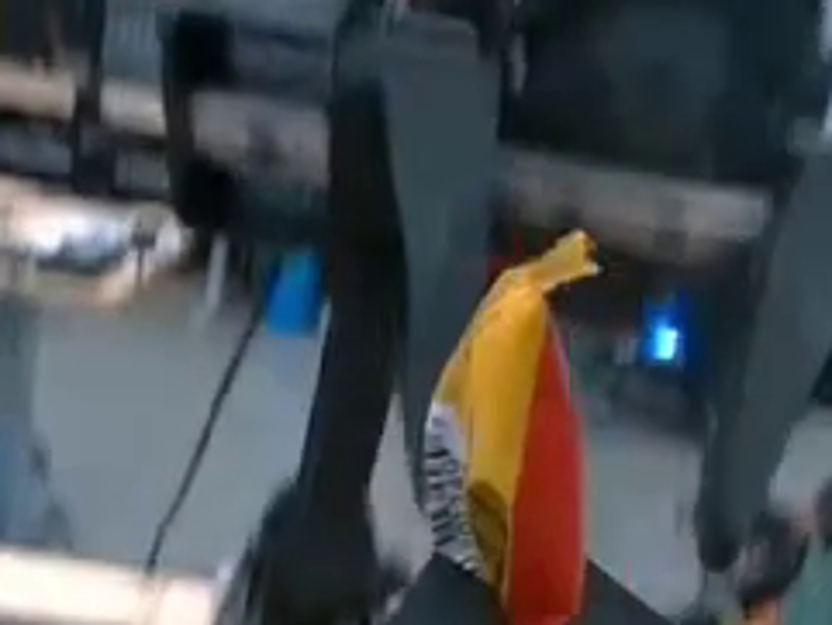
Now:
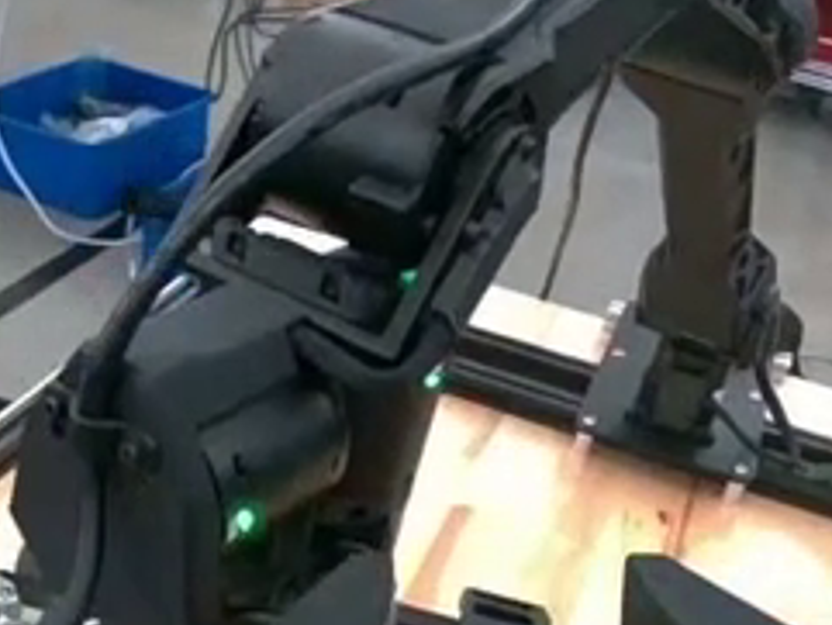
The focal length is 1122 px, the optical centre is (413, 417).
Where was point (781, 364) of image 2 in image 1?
[390, 609]
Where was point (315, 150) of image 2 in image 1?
moved
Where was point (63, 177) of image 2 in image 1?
out of view
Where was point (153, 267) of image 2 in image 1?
moved
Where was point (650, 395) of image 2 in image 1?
out of view
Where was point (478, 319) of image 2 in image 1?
[77, 609]
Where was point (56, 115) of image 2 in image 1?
out of view
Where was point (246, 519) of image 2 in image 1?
out of view
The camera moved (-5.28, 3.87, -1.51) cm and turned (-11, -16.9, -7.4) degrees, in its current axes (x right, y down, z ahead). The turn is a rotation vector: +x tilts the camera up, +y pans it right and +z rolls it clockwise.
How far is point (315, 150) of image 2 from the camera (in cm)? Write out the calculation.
Same point in image 1: it moved, so can't triangulate
Depth ~ 28.8 cm
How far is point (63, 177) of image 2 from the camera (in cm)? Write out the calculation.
Same point in image 1: out of view, so can't triangulate
Depth ~ 270.8 cm
